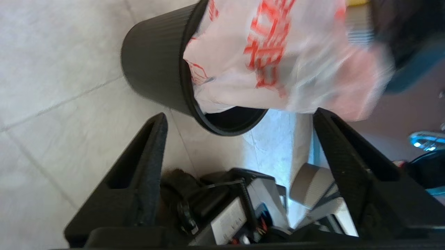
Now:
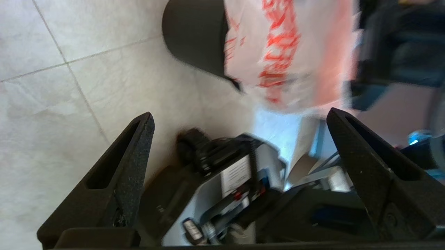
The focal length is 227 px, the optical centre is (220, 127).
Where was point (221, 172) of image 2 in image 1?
[212, 224]
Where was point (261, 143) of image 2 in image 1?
[253, 178]
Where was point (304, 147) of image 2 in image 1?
[302, 157]
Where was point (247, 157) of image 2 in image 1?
[237, 199]
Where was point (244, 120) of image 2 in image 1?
[233, 146]
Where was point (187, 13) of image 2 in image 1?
[143, 51]
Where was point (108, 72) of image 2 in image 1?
[62, 128]
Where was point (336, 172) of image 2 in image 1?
[341, 204]
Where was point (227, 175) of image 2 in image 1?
[218, 225]
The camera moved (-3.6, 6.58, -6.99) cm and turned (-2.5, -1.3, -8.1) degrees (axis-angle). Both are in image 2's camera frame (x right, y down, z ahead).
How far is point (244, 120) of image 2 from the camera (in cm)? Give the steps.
Match in image 1: (233, 146)
Lens distortion: small
Without the rotation = (233, 146) rotated by (2.5, 1.3, 8.1) degrees = (236, 138)
Shift in y = 138 - 120 = 18 px
Pixels from centre = 138 - 127 = 11 px
Depth = (focal length × move down - pixels from centre × move ahead) / shift = (227 × 6.58 - 11 × (-6.99)) / 18 = (1493.66 - (-76.89)) / 18 = 1570.55 / 18 = 87.3 cm
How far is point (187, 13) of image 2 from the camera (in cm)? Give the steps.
Match in image 1: (143, 51)
Lens distortion: small
Without the rotation = (143, 51) rotated by (2.5, 1.3, 8.1) degrees = (160, 31)
Shift in x = 160 - 187 = -27 px
Pixels from centre = 160 - 220 = -60 px
Depth = (focal length × move right - pixels from centre × move ahead) / shift = (227 × (-3.6) - (-60) × (-6.99)) / (-27) = (-817.2 - 419.4) / (-27) = -1236.6 / (-27) = 45.8 cm
